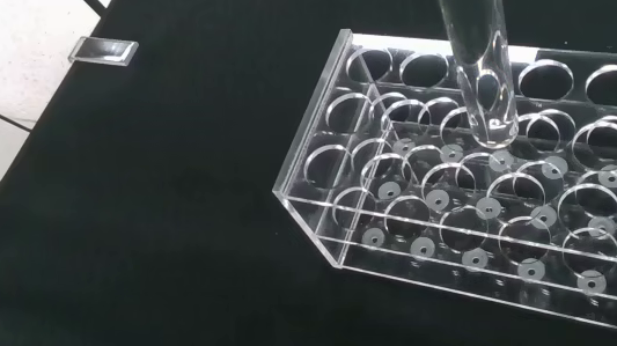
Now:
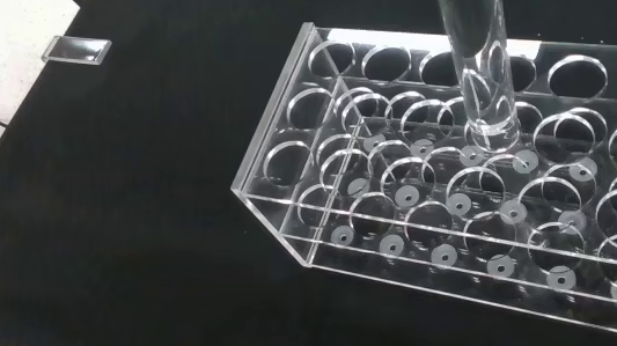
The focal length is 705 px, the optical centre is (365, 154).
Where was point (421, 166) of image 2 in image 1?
[455, 171]
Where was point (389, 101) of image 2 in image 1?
[424, 107]
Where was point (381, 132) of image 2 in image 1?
[409, 136]
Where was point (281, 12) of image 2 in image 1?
[308, 16]
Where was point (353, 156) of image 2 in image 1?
[386, 160]
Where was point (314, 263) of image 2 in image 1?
[344, 264]
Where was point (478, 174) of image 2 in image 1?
[512, 179]
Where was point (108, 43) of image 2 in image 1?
[135, 44]
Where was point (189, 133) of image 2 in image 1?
[218, 135]
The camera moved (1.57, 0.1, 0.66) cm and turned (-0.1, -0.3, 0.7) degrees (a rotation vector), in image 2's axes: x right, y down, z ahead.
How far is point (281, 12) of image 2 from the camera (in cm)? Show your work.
Match in image 1: (308, 16)
Lens distortion: small
With the camera's turn undone = (308, 16) rotated by (0.1, 0.3, -0.7) degrees = (310, 15)
Parallax in x = 310 − 281 = 29 px
Pixels from centre = 310 − 365 = -55 px
Depth = (focal length × move right − pixels from centre × move ahead) ÷ parallax = (705 × 1.57 − (-55) × 0.66) ÷ 29 = (1106.85 − (-36.3)) ÷ 29 = 1143.15 ÷ 29 = 39.4 cm
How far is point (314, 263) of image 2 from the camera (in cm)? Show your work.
Match in image 1: (344, 264)
Lens distortion: small
With the camera's turn undone = (344, 264) rotated by (0.1, 0.3, -0.7) degrees = (349, 263)
Parallax in x = 349 − 314 = 35 px
Pixels from centre = 349 − 365 = -16 px
Depth = (focal length × move right − pixels from centre × move ahead) ÷ parallax = (705 × 1.57 − (-16) × 0.66) ÷ 35 = (1106.85 − (-10.56)) ÷ 35 = 1117.41 ÷ 35 = 31.9 cm
